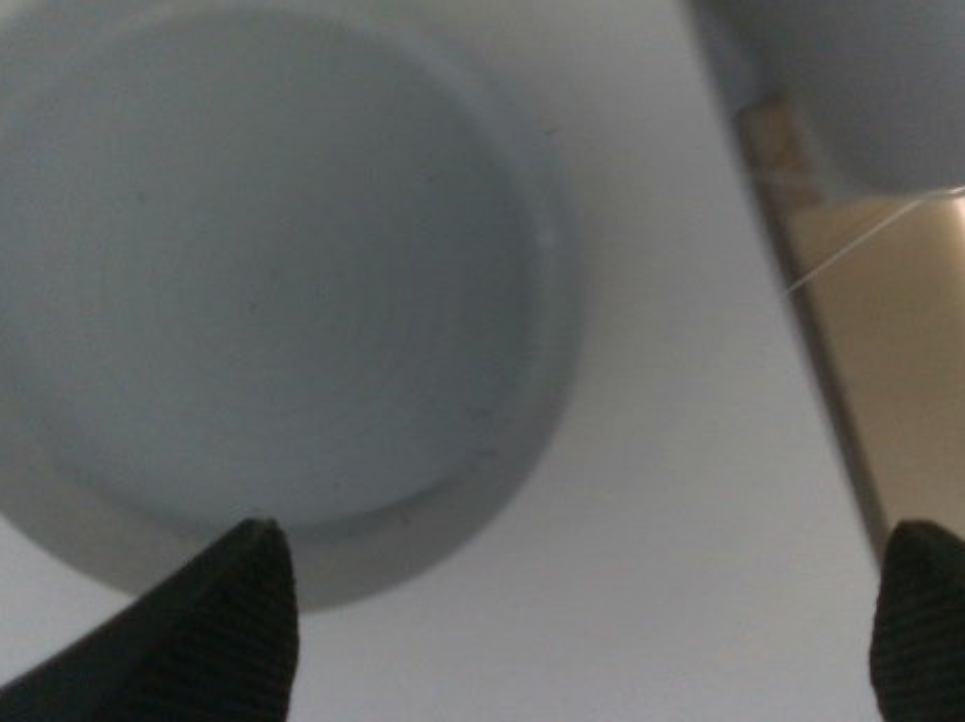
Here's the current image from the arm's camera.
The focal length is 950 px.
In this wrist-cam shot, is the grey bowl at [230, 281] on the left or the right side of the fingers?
Left.
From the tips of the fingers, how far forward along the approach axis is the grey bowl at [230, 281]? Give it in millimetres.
158 millimetres.
